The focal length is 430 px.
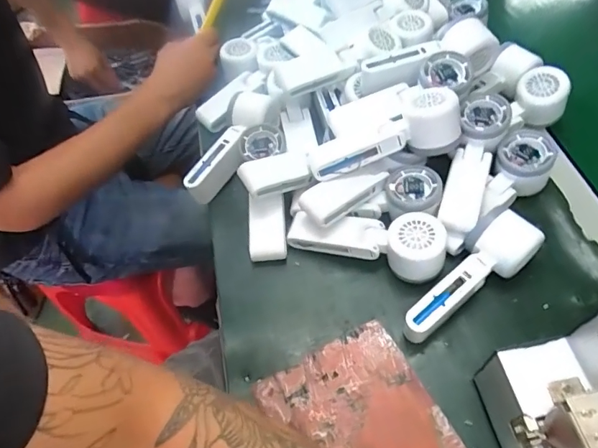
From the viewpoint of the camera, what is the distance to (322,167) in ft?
1.507

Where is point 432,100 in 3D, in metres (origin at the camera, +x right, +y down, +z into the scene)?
(0.140, -0.129, 0.455)

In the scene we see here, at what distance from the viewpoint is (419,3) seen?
0.609 meters

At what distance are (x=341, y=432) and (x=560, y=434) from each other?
0.156 metres

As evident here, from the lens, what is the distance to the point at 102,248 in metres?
0.704

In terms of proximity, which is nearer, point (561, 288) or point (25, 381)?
point (25, 381)

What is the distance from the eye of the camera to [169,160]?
947 millimetres

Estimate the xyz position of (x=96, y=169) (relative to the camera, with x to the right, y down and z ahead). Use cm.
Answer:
(-25.8, -6.9, 55.5)

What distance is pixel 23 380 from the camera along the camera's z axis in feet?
0.757

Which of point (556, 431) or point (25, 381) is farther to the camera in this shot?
point (556, 431)

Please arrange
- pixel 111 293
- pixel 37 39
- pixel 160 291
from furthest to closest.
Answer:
pixel 37 39 → pixel 160 291 → pixel 111 293

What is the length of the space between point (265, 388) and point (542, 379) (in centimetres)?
21.9

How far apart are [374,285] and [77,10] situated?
132.2cm

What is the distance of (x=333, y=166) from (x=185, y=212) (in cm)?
36.2

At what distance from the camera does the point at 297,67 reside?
1.826 feet

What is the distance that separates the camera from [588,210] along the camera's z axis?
0.481 metres

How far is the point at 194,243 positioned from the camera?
73.8cm

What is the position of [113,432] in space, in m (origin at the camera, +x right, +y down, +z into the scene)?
(-0.110, 0.124, 0.258)

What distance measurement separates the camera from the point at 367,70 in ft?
1.678

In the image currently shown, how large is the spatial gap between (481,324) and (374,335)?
0.412 feet

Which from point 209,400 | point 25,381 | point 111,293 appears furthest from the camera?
point 111,293

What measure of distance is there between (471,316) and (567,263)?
116 millimetres

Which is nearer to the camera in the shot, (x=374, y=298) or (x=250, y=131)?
(x=374, y=298)
